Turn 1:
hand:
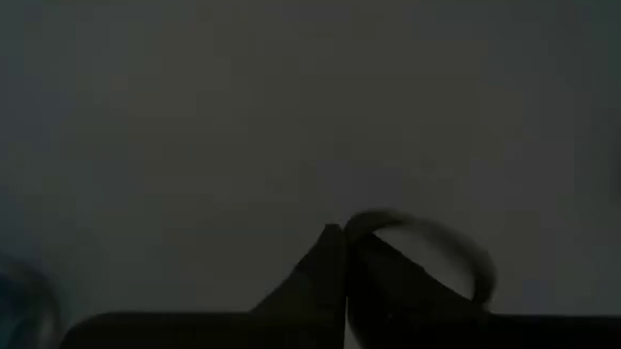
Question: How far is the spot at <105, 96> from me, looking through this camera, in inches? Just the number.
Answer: 5.2

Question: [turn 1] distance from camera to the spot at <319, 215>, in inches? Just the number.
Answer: 5.3

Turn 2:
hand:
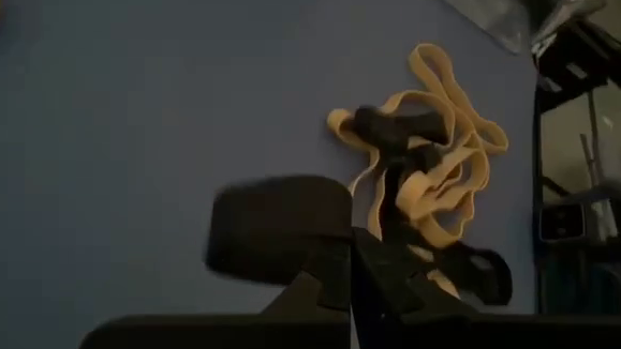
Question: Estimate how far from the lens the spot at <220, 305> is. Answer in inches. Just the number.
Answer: 8.4

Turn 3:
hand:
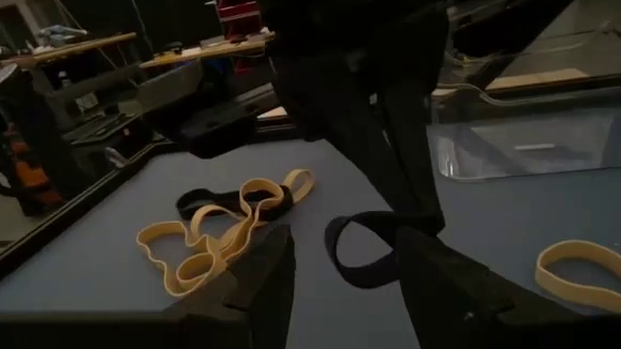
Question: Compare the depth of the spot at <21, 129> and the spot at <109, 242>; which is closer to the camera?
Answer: spot at <109, 242>

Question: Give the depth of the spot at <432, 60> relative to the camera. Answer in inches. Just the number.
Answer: 5.3

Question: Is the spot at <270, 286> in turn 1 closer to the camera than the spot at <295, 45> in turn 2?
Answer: Yes.

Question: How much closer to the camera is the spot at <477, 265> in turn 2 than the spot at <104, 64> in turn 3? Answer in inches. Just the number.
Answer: 130.6

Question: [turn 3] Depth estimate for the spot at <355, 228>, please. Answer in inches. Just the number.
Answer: 12.9

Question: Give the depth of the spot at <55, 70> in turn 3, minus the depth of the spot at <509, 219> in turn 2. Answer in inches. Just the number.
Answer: 118.3

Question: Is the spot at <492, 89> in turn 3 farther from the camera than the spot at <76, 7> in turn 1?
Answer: Yes.

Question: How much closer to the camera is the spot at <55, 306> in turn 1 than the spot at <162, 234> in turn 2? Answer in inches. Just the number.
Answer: 2.8

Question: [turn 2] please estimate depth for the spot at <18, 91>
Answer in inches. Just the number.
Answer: 8.2

